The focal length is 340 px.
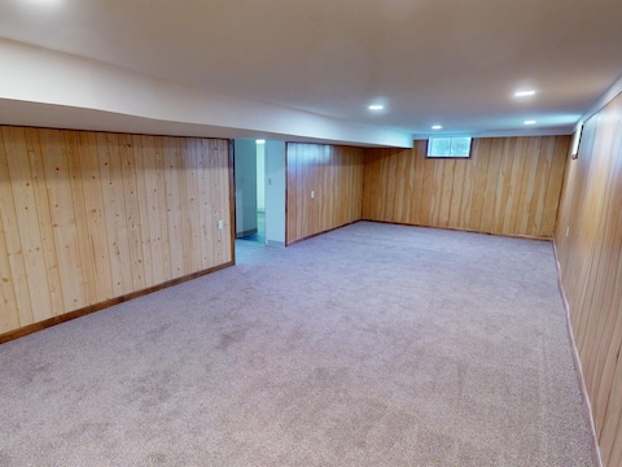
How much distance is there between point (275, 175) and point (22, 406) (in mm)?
4746

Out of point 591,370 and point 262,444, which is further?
point 591,370

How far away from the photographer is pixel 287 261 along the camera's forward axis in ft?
17.5

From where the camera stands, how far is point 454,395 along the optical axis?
2.40 m

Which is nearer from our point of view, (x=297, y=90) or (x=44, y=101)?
(x=44, y=101)

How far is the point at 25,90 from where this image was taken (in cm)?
169

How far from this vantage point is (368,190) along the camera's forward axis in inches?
351

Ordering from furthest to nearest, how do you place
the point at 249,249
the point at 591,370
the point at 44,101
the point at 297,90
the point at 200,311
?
the point at 249,249
the point at 200,311
the point at 297,90
the point at 591,370
the point at 44,101

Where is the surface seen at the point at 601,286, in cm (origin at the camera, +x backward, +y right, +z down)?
(-235, 180, 33)

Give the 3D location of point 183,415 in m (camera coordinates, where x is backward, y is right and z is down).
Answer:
(-2.05, -0.79, 1.12)

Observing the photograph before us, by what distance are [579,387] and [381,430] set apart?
149 centimetres

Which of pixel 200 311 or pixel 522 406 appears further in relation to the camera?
pixel 200 311

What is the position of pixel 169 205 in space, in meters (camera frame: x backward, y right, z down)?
(-4.07, -1.75, -0.34)

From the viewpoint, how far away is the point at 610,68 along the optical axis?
2.44 m

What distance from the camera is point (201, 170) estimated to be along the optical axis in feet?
14.6

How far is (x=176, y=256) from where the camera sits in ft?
14.0

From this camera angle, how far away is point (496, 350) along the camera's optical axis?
118 inches

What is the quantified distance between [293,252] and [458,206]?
4.25 meters

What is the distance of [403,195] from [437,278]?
406 centimetres

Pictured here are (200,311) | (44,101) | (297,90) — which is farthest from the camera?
(200,311)

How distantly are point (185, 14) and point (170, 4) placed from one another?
97 mm

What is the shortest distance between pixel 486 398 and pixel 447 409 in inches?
12.4

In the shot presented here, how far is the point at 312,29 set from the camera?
1.58 m
